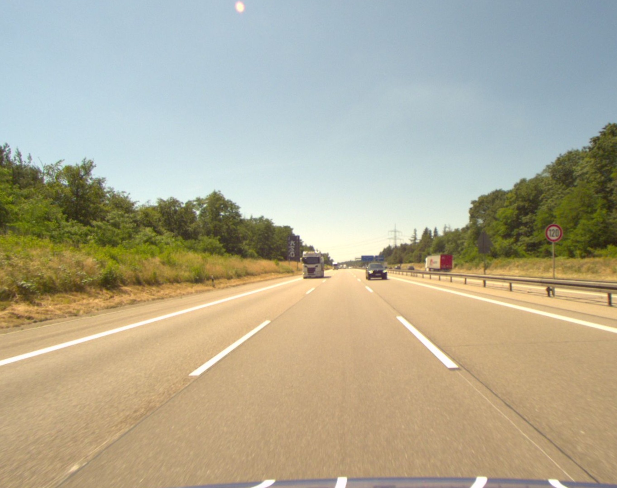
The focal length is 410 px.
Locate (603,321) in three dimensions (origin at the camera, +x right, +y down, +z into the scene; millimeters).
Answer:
(7479, 1980, 9673)

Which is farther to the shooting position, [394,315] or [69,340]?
[394,315]

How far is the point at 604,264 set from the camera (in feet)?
145

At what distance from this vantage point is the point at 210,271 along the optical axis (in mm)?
38002

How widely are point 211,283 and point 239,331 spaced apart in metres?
25.1

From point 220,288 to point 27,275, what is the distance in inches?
656

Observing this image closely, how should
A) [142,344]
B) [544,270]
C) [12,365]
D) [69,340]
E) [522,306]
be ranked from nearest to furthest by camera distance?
[12,365], [142,344], [69,340], [522,306], [544,270]

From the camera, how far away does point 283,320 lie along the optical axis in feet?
42.2

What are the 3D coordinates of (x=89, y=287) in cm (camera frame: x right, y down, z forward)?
(-1013, 214, 2022)

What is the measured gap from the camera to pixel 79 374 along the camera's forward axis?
7100 millimetres

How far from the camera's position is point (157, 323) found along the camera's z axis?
547 inches

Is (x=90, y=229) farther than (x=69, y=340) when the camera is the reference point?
Yes

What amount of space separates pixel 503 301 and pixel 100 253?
20641mm

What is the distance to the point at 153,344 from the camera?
9.59 metres

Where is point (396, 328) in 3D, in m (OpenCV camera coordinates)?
(2.29, 2.18, 10.26)

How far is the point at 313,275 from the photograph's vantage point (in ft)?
181

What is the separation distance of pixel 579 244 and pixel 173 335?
65458 mm

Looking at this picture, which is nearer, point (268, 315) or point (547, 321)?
point (547, 321)

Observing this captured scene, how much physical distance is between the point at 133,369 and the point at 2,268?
1269 cm

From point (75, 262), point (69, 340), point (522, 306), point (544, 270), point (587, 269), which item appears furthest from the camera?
point (544, 270)

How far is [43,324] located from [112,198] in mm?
53316

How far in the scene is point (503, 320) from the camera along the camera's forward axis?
34.6 ft

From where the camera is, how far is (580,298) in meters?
15.8
